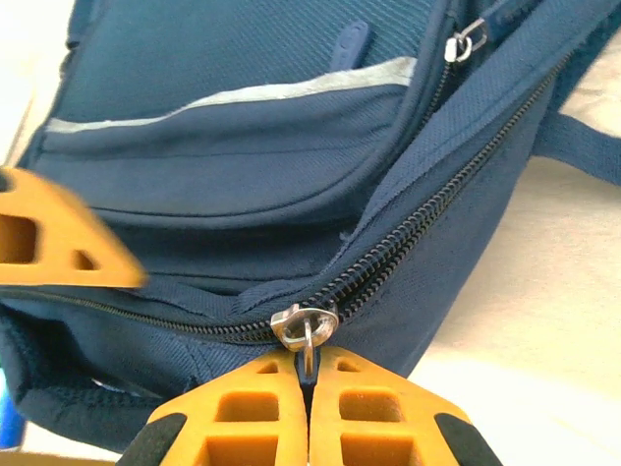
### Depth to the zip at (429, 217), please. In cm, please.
It's about 9.1 centimetres away.

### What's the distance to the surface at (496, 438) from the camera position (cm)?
Roughly 15.3 centimetres.

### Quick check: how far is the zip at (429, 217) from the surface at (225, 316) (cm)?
Around 5.3 centimetres.

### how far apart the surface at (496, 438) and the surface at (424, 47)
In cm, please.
Looks like 14.7 centimetres.

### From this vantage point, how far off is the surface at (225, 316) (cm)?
Looks like 9.1 centimetres.

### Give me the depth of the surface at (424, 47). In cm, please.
Estimated at 11.3 centimetres.

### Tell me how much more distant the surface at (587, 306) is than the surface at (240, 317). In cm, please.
It's 6.5 centimetres farther away.

